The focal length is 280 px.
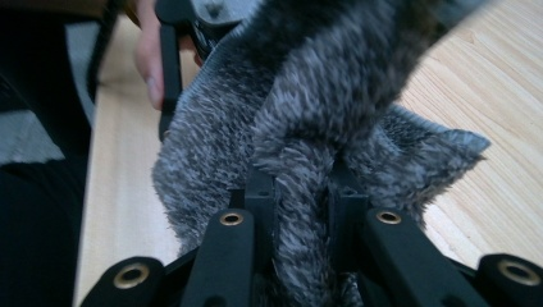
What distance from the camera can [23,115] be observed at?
3.598 feet

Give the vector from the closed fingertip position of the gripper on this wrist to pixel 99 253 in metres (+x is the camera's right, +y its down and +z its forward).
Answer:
(-0.119, 0.056, 0.065)

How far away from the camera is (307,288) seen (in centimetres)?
7.7

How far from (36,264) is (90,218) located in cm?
4.8

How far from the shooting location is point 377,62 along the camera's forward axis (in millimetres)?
80

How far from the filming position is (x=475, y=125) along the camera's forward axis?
0.814 ft

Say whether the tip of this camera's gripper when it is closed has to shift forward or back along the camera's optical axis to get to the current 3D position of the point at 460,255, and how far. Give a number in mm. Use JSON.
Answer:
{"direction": "forward", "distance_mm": 68}

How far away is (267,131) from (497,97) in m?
0.29

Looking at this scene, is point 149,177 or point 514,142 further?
point 514,142

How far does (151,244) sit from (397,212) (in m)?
0.16

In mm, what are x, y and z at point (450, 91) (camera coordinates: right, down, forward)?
(178, -62, 274)

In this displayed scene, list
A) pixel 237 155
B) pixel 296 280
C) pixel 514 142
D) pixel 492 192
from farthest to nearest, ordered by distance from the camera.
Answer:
1. pixel 514 142
2. pixel 492 192
3. pixel 237 155
4. pixel 296 280

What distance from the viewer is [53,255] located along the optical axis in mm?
205

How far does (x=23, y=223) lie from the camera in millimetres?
203

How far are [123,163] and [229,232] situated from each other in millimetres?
186

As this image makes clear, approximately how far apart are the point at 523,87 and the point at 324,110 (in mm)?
313

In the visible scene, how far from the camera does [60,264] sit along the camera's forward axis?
20.7 cm

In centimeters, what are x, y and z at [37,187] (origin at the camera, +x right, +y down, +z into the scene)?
(-21.2, 3.0, 25.1)

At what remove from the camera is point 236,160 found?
9.8cm

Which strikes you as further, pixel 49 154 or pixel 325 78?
pixel 49 154

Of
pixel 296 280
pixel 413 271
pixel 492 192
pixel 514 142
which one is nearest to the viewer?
pixel 413 271

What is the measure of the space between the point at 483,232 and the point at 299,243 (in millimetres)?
181

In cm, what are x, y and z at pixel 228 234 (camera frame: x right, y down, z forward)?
(-1.0, 1.9, 6.4)

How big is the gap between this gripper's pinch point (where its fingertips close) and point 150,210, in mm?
129

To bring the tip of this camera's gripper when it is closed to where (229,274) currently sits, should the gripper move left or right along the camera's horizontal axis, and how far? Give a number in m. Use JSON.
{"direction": "left", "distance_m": 0.017}

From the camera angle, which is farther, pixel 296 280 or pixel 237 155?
pixel 237 155

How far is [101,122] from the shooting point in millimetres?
242
